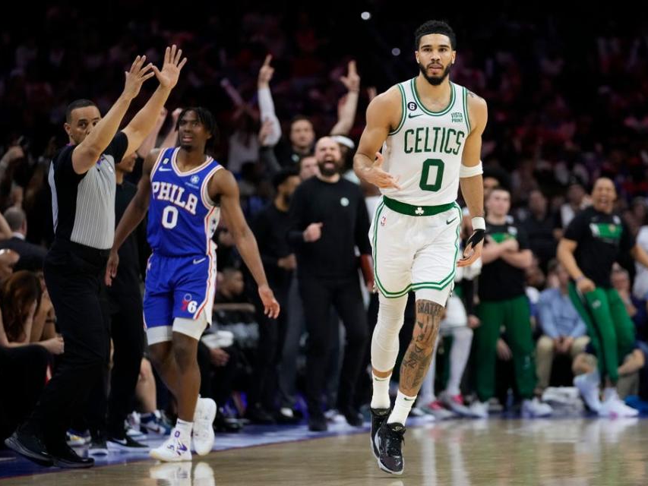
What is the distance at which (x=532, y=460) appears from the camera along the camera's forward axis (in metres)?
11.8

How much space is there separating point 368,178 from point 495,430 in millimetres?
5575

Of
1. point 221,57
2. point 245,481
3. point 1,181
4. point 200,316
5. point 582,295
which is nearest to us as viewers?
point 245,481

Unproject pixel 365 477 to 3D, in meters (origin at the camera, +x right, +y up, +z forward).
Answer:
(0.21, -1.15, 10.59)

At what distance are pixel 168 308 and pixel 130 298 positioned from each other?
1248mm

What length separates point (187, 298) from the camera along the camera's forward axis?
12.0 m

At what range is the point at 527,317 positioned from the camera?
19.6 meters

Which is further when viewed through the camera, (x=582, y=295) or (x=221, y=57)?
(x=221, y=57)

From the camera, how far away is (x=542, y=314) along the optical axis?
21.2 metres

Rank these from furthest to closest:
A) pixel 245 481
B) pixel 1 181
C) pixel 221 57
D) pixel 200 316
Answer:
pixel 221 57 → pixel 1 181 → pixel 200 316 → pixel 245 481

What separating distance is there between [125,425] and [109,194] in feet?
9.62

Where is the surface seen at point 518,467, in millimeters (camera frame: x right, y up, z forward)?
(1012, -1168, 11177)

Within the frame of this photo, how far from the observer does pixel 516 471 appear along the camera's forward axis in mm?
10772

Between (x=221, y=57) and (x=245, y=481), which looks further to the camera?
(x=221, y=57)

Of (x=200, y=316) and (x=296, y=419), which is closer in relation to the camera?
(x=200, y=316)

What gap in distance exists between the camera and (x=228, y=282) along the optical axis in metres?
18.7

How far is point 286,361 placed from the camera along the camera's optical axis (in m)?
18.6

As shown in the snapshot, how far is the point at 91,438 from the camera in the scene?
1330 centimetres

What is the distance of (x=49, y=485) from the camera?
10.1 m

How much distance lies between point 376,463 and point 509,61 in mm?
20337

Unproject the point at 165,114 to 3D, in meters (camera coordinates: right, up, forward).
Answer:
(-1.04, 0.84, 14.10)

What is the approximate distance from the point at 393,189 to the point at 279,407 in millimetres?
7531

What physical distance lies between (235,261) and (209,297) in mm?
7652
